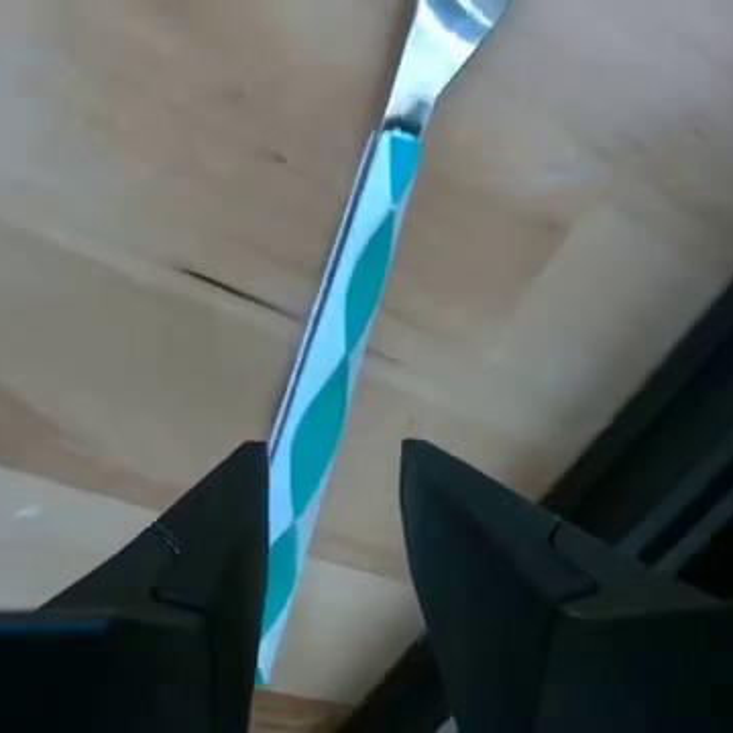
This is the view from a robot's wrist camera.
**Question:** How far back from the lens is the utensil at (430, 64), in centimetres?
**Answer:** ~9.4 cm.

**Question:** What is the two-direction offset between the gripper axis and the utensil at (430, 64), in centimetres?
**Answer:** 1.0 cm to the right, 6.2 cm up.

